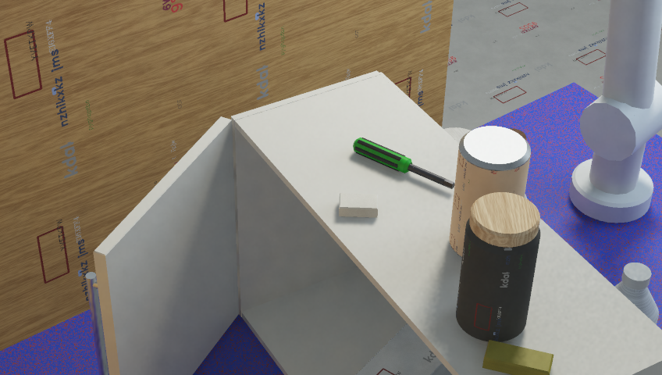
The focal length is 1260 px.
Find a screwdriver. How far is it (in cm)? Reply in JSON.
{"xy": [395, 160], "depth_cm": 131.1}
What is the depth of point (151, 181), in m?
1.960
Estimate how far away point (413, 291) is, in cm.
117.8
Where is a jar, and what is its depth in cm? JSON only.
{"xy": [498, 266], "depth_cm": 106.5}
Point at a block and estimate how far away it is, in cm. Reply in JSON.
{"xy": [516, 359], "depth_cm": 109.4}
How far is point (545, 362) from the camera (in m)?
1.092
